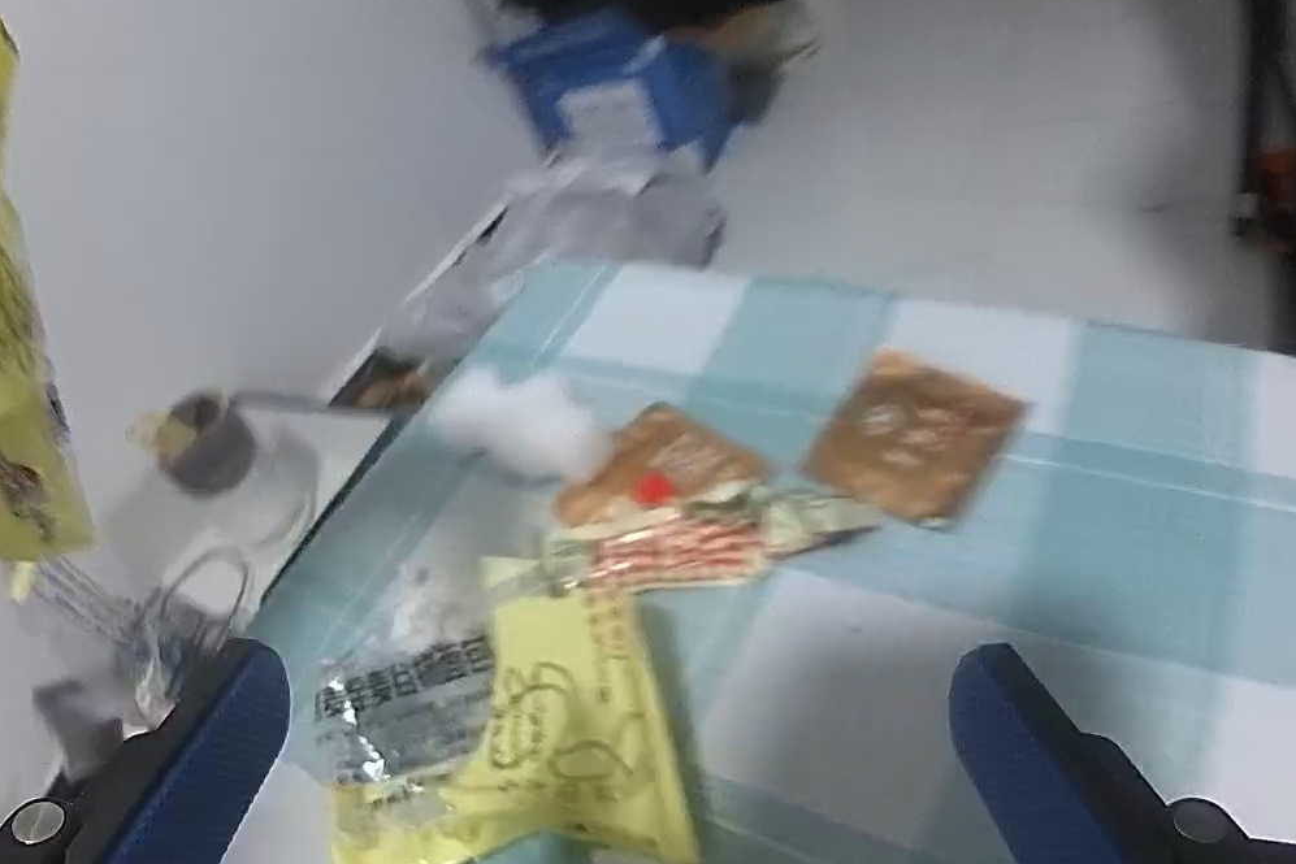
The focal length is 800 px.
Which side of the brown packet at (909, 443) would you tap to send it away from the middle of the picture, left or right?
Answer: left
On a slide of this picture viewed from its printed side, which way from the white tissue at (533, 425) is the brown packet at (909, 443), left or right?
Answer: right
